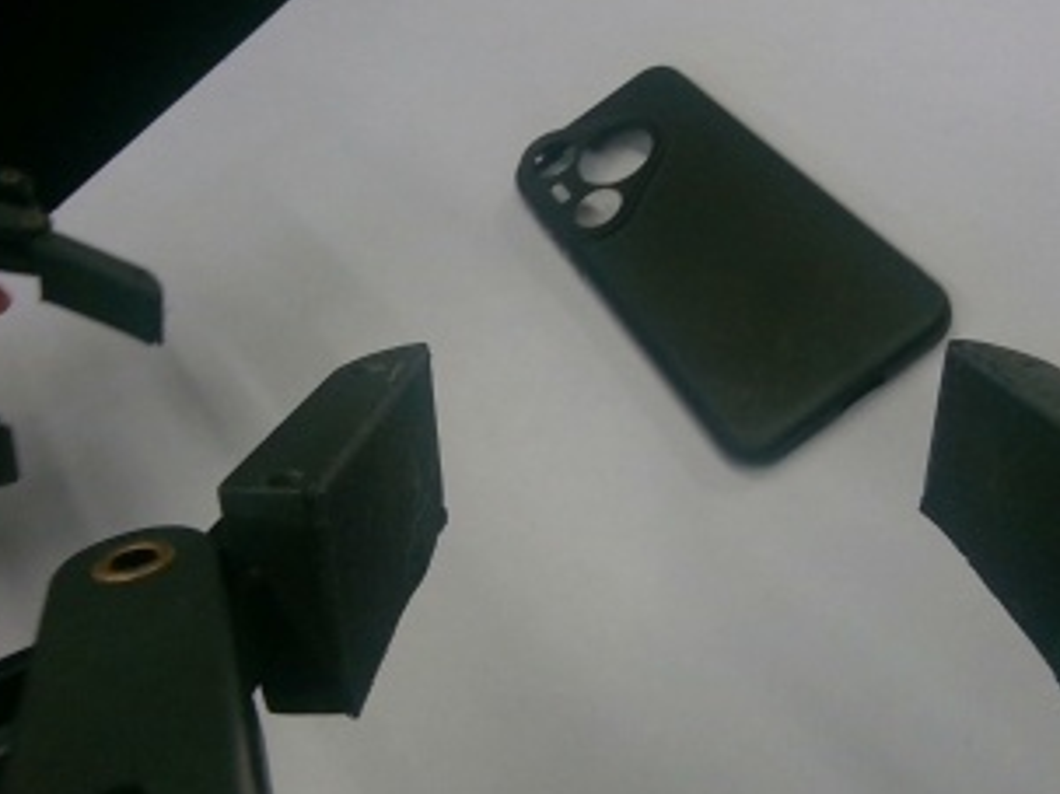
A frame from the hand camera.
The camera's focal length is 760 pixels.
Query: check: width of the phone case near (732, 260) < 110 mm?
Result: Yes.
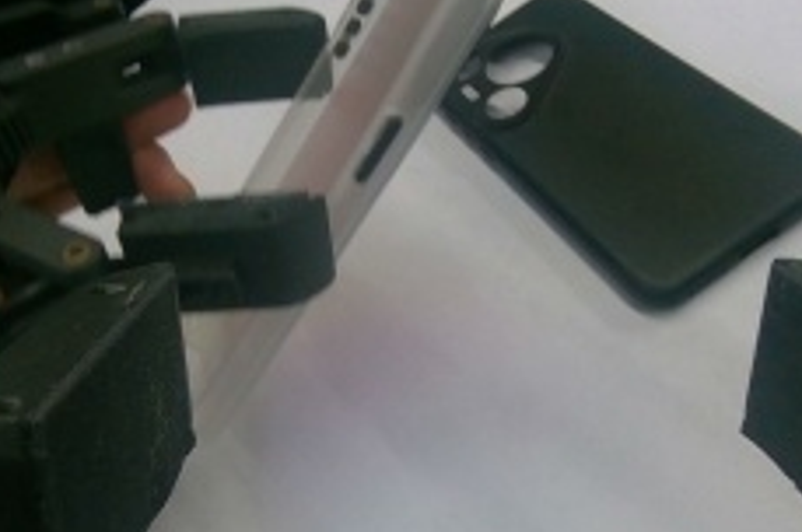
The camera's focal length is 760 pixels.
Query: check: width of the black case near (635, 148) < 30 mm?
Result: No.
